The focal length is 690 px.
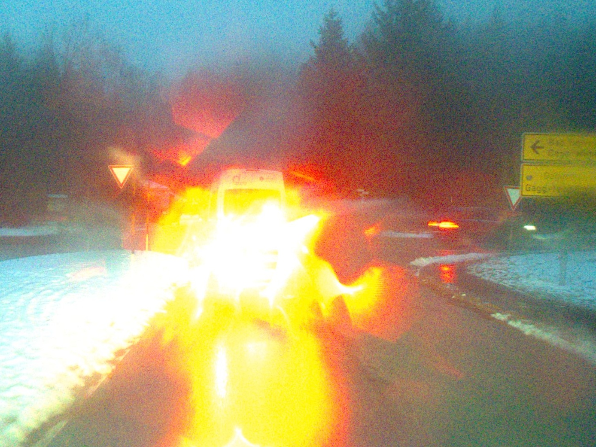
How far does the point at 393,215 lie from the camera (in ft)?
159

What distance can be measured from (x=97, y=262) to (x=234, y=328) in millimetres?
7215

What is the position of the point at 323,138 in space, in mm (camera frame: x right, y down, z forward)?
(2158, -6764, 58302)

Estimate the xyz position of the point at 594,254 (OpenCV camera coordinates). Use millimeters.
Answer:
(11548, 1142, 27482)

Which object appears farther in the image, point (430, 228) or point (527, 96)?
point (430, 228)

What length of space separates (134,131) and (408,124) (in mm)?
37800

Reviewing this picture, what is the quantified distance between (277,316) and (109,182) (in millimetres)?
13541

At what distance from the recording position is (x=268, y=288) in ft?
36.0

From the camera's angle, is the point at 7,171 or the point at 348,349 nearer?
the point at 348,349

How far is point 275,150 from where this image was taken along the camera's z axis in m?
62.4

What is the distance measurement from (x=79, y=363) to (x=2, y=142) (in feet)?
142

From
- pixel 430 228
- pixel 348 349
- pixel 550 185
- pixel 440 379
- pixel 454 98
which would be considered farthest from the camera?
pixel 454 98

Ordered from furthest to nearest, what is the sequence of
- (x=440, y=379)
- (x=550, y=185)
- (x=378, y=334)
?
(x=550, y=185) > (x=378, y=334) > (x=440, y=379)

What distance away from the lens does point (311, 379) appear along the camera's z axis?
22.1 feet

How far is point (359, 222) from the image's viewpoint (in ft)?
155

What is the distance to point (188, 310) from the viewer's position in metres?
11.1

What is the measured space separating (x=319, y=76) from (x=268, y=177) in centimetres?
4407

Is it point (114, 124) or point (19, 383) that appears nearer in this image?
point (19, 383)

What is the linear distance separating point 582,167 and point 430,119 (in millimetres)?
43410

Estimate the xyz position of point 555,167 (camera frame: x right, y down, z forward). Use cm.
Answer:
(552, -114, 1509)

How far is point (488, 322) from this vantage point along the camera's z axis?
1063cm

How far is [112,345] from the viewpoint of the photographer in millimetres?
7578

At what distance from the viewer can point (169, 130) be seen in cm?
2327
